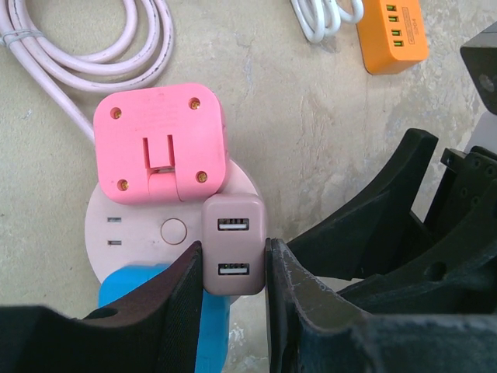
- Using the usual image convention with the origin at the top-left corner, which has a greater row index: the orange power strip at x=391, y=26 or the plug at x=233, y=217?
= the plug
- After a horizontal flip of the picture, would the plug at x=233, y=217 sit further to the left or right than the orange power strip at x=391, y=26?
= right
- A person faces the camera. To push the plug at x=233, y=217 toward the orange power strip at x=391, y=26, which way should they slide it, their left or right?
= left
- Which of the orange power strip at x=391, y=26 or the plug at x=233, y=217 sits with a smaller gap to the image's upper border?
= the orange power strip
